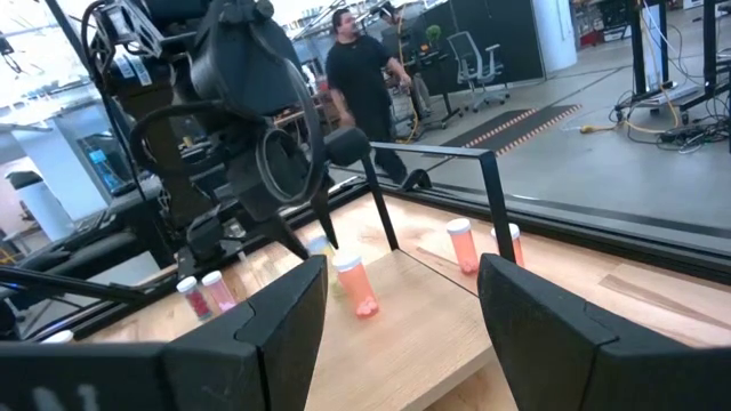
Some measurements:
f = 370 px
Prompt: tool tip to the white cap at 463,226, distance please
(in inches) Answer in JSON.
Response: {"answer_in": 11.0}

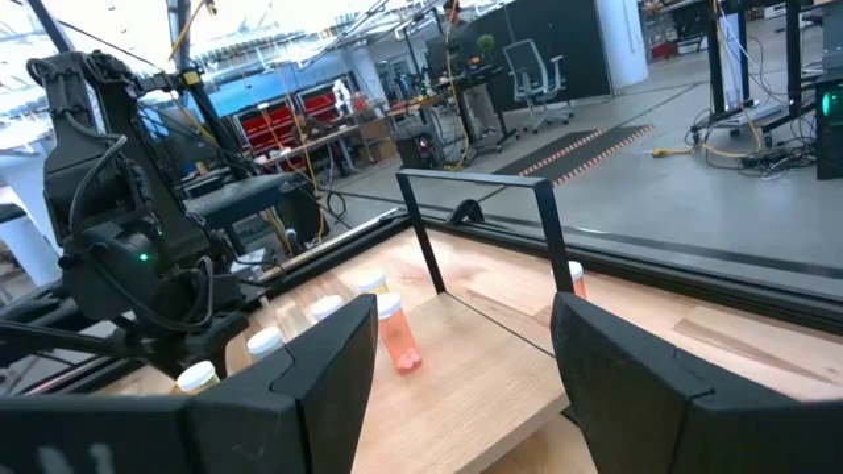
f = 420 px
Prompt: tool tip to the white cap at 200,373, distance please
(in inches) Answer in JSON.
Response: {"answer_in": 12.7}

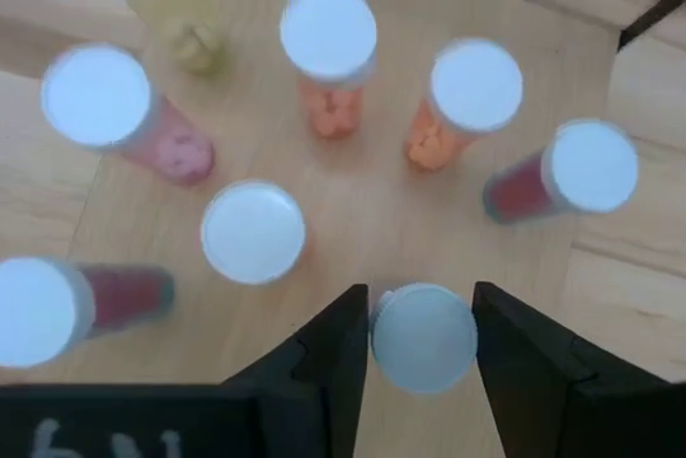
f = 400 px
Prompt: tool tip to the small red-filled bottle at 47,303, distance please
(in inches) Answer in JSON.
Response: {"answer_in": 3.8}

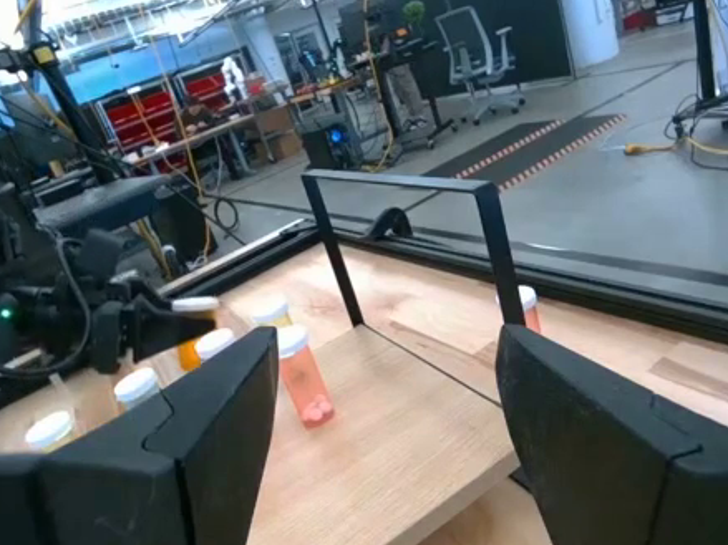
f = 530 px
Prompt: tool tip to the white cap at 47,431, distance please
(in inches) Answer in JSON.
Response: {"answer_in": 12.9}

